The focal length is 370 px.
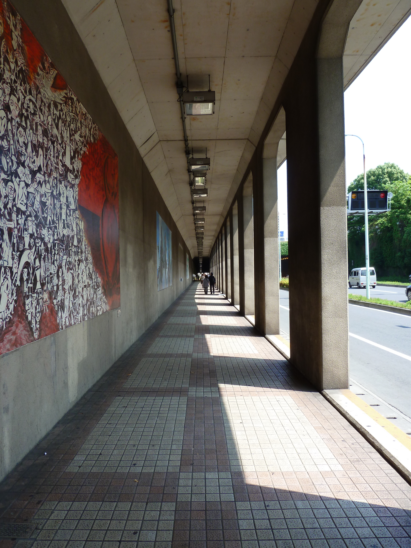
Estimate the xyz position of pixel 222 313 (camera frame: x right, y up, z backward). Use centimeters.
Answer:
(66, -155, -1455)

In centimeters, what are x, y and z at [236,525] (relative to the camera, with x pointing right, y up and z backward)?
(20, -157, -231)

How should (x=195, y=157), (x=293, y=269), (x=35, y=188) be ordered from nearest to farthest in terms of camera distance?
(x=35, y=188)
(x=293, y=269)
(x=195, y=157)

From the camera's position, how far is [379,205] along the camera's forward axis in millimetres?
22859

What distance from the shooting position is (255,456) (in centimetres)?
316

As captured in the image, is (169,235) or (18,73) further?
(169,235)

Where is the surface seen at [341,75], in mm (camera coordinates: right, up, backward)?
(1742, 2546, -4758)

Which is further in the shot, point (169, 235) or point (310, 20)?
point (169, 235)

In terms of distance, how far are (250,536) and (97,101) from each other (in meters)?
5.59

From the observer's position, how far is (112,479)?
9.26ft

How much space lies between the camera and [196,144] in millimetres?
10258

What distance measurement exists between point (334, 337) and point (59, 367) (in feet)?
10.9

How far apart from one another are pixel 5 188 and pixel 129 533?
2.52m

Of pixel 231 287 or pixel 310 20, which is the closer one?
pixel 310 20

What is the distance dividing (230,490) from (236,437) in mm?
843

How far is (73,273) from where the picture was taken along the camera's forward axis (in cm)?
433

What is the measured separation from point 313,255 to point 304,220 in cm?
67

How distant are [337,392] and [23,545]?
12.1 ft

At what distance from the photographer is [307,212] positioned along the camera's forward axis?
5.29 meters

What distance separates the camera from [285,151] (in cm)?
1022

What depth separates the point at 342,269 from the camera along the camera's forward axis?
4777 mm

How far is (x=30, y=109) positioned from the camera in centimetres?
325

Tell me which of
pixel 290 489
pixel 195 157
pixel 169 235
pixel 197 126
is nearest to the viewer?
pixel 290 489
